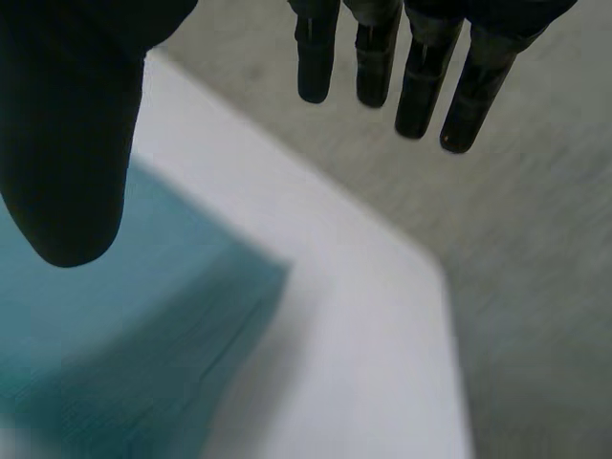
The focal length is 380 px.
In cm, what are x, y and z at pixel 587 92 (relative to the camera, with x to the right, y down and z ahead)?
(38.6, -18.2, 50.5)

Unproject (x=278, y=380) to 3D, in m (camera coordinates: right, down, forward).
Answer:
(-0.017, 0.107, 0.261)

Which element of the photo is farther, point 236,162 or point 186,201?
point 236,162

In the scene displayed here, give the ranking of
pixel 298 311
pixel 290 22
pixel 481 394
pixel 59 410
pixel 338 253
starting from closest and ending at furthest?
1. pixel 59 410
2. pixel 298 311
3. pixel 338 253
4. pixel 290 22
5. pixel 481 394

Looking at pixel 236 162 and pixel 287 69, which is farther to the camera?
pixel 287 69

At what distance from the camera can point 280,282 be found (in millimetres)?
342

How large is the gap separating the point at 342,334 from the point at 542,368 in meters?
0.552

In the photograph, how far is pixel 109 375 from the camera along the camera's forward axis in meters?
0.202

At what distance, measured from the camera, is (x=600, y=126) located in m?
0.516

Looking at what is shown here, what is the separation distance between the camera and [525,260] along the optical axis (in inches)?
24.14

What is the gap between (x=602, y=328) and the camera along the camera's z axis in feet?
2.050

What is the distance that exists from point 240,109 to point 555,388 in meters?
0.763

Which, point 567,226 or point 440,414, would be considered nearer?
point 440,414

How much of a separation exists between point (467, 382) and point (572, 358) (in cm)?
18.6

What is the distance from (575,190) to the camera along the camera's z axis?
554 mm

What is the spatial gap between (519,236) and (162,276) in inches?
22.04

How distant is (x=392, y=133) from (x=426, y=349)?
33.3 cm

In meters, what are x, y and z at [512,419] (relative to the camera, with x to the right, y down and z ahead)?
(0.417, 0.385, 0.743)

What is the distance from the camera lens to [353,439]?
0.861ft

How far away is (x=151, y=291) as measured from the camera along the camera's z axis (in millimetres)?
253

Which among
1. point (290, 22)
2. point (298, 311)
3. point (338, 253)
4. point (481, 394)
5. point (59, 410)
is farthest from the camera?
point (481, 394)

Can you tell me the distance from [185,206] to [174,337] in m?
0.127

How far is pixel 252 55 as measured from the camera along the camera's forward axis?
597 mm
